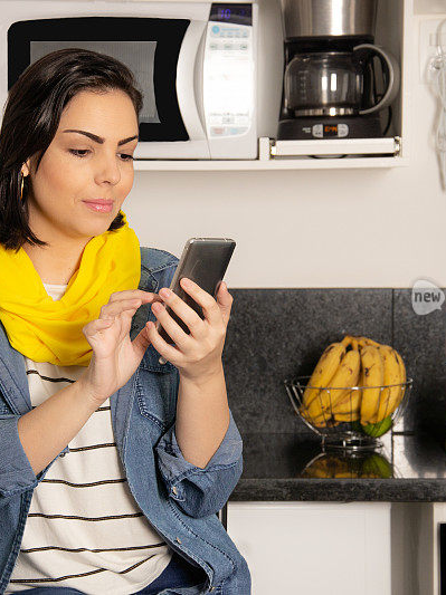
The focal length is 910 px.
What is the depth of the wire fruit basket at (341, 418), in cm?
193.9
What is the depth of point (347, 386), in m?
1.929
